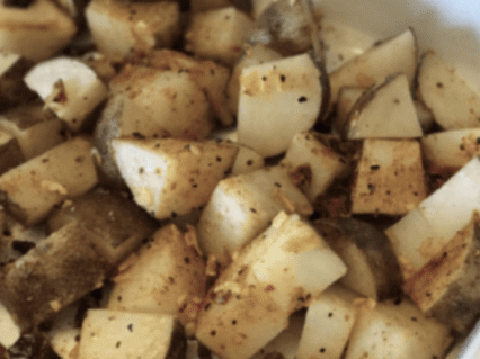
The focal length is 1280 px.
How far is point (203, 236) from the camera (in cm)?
33.0
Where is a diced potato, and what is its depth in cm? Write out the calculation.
Location: (266, 288)
Endpoints: (209, 348), (317, 234)
Size in pixels = √((317 - 209)² + (348 - 234)²) = 157 px
Physical size ≈ 3.8 cm
Distance = focal length × physical size / size in pixels = 1280 × 3.8 / 157 = 31.0 cm
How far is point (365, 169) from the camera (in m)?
0.329
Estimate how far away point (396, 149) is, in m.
0.330
